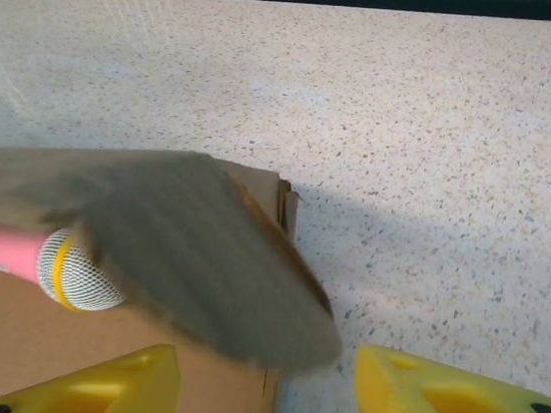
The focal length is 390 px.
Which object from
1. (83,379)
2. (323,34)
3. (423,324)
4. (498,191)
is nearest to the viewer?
(83,379)

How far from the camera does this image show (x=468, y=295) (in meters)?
0.231

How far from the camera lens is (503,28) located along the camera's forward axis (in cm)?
41.8

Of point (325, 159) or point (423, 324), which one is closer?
point (423, 324)

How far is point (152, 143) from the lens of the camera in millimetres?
335

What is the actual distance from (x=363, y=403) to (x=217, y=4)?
519 millimetres

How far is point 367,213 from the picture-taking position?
0.273 meters

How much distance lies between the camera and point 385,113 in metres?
0.342

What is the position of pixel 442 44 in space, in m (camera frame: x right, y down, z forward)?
(0.169, -0.164, 0.405)

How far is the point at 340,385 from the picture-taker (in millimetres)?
202

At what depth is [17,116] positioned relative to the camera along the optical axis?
1.225ft

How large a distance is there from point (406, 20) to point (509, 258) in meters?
0.308

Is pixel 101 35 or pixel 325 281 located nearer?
pixel 325 281

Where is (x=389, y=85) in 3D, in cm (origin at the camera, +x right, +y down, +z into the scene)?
(10.5, -11.1, 36.7)

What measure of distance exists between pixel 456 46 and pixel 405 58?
0.056m

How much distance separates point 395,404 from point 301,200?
0.221 metres

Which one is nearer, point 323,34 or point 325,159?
point 325,159

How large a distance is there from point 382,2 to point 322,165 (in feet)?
0.949

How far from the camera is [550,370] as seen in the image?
20.2 cm

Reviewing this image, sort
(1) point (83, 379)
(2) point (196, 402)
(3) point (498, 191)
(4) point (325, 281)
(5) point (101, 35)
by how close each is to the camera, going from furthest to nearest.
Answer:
(5) point (101, 35) > (3) point (498, 191) > (4) point (325, 281) > (2) point (196, 402) > (1) point (83, 379)

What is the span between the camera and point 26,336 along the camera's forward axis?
226 mm

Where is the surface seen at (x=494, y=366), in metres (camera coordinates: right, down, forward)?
(0.115, 0.084, 0.205)

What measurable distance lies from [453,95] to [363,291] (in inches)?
8.50
